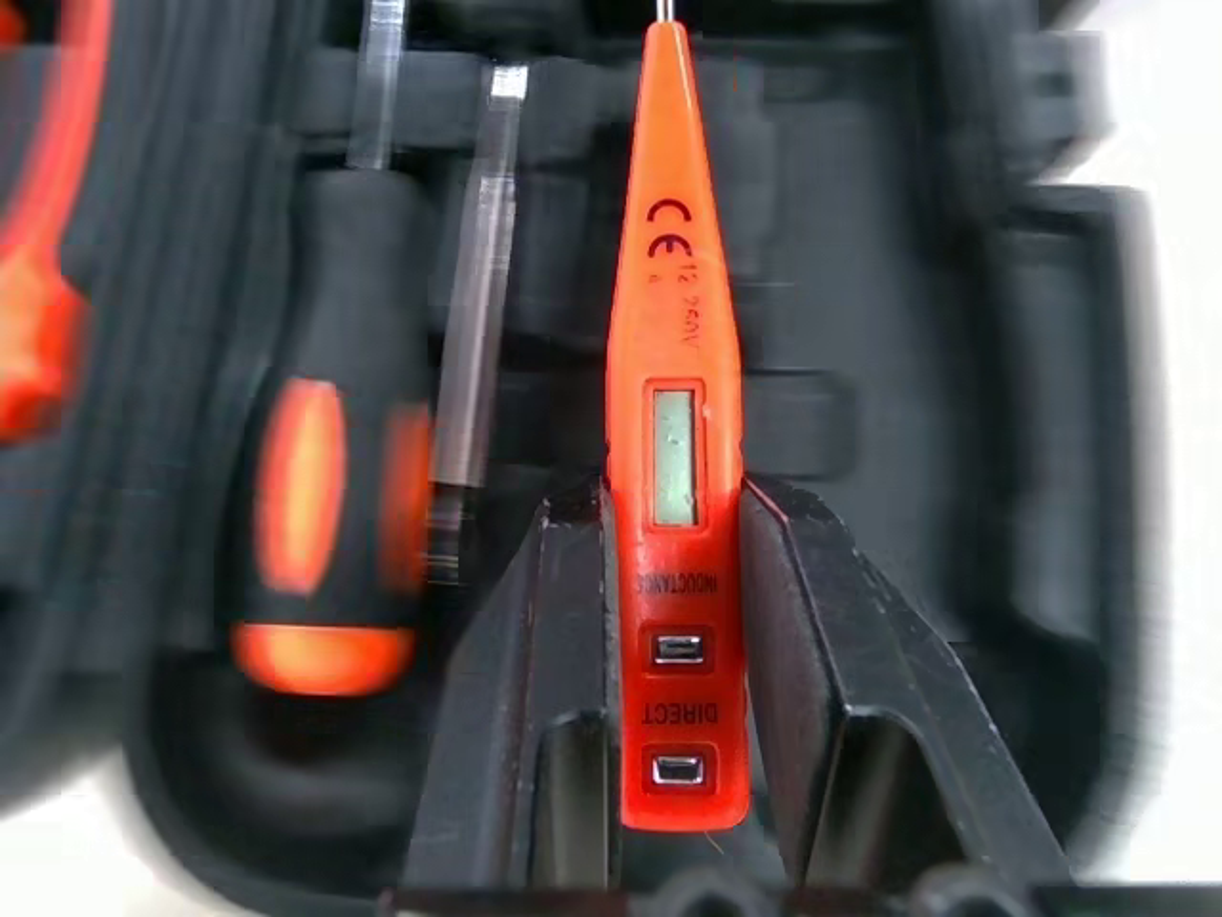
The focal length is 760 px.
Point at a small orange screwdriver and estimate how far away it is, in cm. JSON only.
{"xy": [671, 438], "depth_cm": 9.4}
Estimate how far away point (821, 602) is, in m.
0.068
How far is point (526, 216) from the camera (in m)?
0.122
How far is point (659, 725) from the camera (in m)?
0.091
